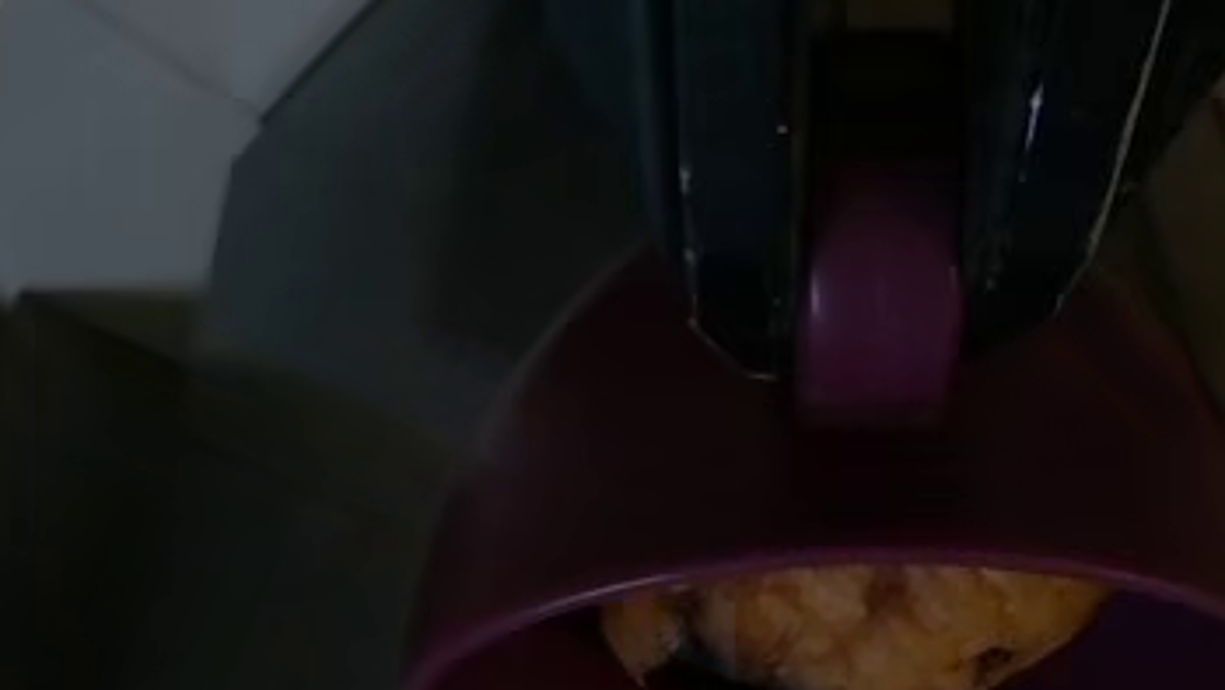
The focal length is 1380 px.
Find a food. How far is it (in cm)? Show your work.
Pixel: (771, 663)
Opposite edges: (645, 686), (1097, 610)
Apparent size = sqrt((1097 - 645)**2 + (686 - 610)**2) = 458 px
Real size ~ 5.7 cm
Distance from the camera = focal length * real size / apparent size = 1380 * 5.7 / 458 = 17.2 cm
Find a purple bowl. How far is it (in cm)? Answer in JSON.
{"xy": [1128, 464], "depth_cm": 11.0}
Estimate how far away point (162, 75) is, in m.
1.063
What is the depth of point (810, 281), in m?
0.092
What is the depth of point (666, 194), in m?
0.083
